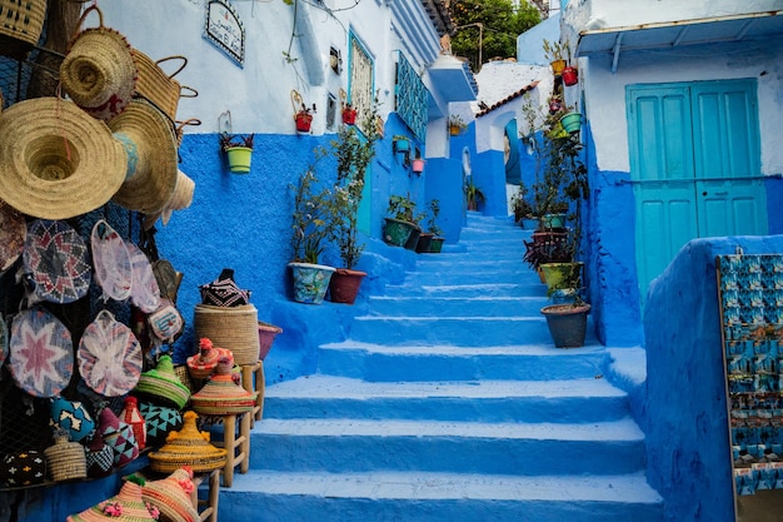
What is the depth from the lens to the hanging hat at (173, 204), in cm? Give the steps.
Opposite edges: (187, 175), (148, 230)
Actual span across the line of sight ≈ 38.4 cm
Span in the image = √((187 − 148)² + (230 − 175)²) = 67 px
Focal length ≈ 640 px
Distance from the camera = focal length × actual span / span in the image = 640 × 38.4 / 67 = 366.8 cm
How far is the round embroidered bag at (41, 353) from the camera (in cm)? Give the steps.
Opposite edges: (40, 308), (40, 397)
Actual span across the line of sight ≈ 38.8 cm
Span in the image = 397 − 308 = 89 px
Distance from the camera = focal length × actual span / span in the image = 640 × 38.8 / 89 = 279.0 cm
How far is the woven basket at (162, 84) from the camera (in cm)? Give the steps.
Opposite edges: (171, 56), (172, 121)
Actual span across the line of sight ≈ 33.3 cm
Span in the image = √((172 − 171)² + (121 − 56)²) = 65 px
Distance from the camera = focal length × actual span / span in the image = 640 × 33.3 / 65 = 327.9 cm
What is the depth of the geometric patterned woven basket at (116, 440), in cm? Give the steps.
Opposite edges: (103, 408), (131, 462)
Actual span across the line of sight ≈ 29.2 cm
Span in the image = √((131 − 103)² + (462 − 408)²) = 61 px
Distance from the camera = focal length × actual span / span in the image = 640 × 29.2 / 61 = 306.4 cm
